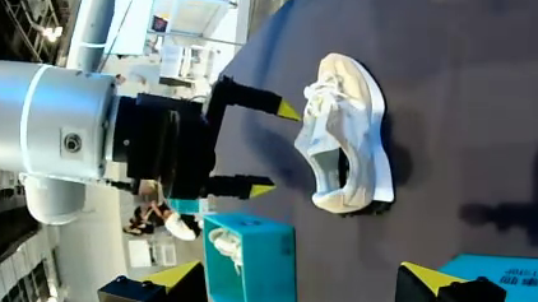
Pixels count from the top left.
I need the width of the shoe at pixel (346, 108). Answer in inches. 5.3 inches
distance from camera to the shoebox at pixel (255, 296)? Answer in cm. 57.2 centimetres
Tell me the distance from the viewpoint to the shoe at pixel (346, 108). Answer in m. 0.403 metres
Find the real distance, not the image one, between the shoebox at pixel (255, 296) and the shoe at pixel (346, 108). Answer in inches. 18.2 inches
